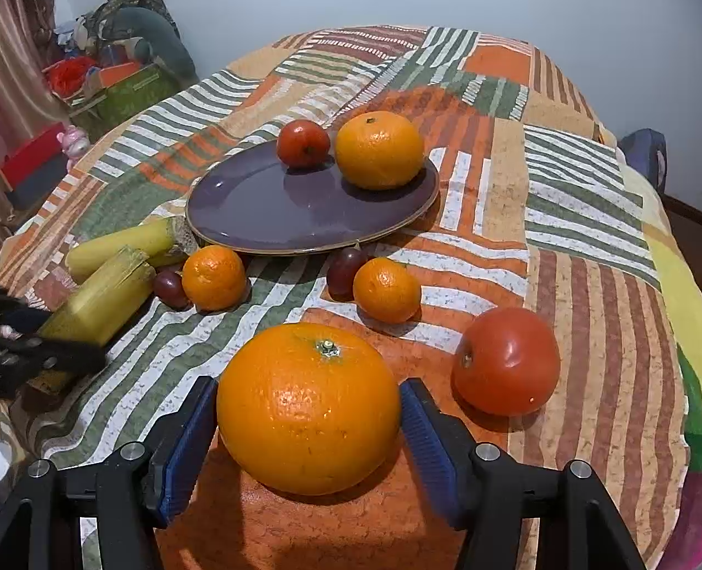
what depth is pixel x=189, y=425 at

approximately 78 mm

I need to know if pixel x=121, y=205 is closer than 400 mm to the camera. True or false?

true

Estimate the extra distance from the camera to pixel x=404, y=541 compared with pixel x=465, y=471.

approximately 26 mm

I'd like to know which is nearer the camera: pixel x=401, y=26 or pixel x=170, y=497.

pixel x=170, y=497

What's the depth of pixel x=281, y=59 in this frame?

approximately 506 mm

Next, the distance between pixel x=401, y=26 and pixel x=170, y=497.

approximately 810 mm

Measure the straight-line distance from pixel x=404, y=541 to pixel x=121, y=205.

approximately 358 mm

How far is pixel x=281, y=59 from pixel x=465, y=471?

approximately 641 mm

